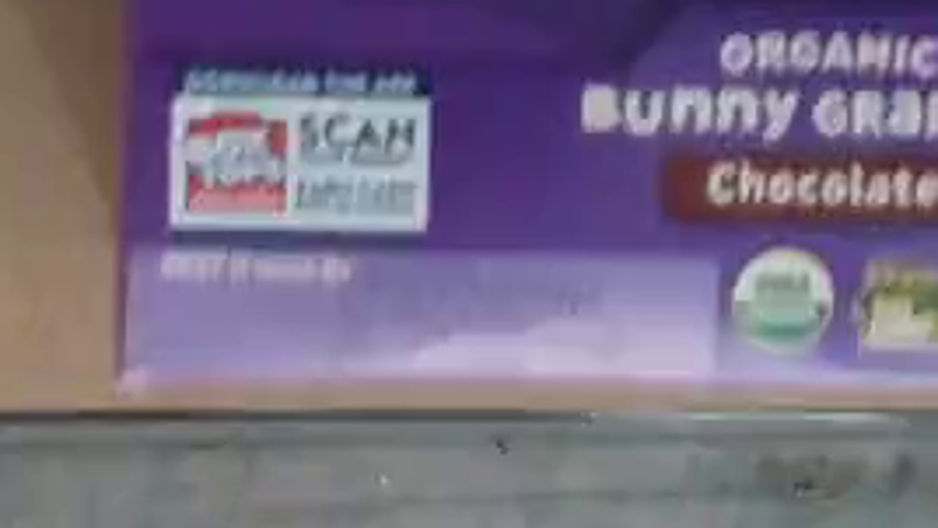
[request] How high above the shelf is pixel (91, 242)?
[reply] 0 mm
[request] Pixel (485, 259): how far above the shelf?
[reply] 204 mm
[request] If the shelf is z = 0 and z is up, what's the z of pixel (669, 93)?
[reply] 206 mm
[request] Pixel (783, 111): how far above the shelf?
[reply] 206 mm
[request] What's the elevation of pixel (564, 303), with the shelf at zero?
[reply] 204 mm
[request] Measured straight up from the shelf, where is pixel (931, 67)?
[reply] 206 mm
